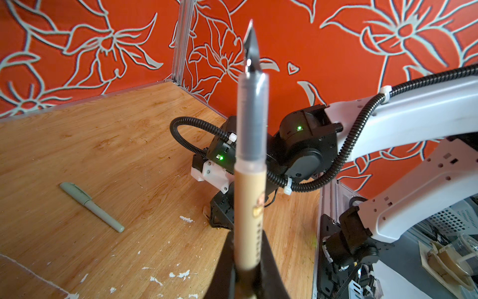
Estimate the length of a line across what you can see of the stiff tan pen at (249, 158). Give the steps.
True size ≈ 1.1 cm
Edge pixels: (236, 158), (265, 159)
Size in the image = √((265 − 236)² + (159 − 158)²) = 29 px
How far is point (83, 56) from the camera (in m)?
0.436
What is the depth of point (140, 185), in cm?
36.3
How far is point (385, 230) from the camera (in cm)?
30.1
